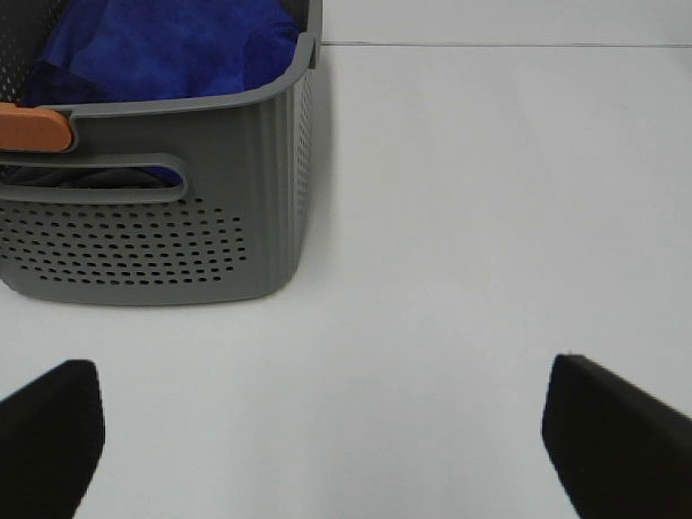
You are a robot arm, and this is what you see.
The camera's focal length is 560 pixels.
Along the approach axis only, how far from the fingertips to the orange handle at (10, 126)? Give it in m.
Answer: 0.186
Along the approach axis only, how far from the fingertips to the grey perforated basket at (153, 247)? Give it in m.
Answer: 0.243
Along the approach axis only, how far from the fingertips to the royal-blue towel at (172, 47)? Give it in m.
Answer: 0.423
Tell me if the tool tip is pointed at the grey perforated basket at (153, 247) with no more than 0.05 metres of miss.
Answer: No.
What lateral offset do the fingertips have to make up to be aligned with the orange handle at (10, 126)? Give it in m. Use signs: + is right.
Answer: -0.152
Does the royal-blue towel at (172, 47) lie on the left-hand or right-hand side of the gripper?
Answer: left
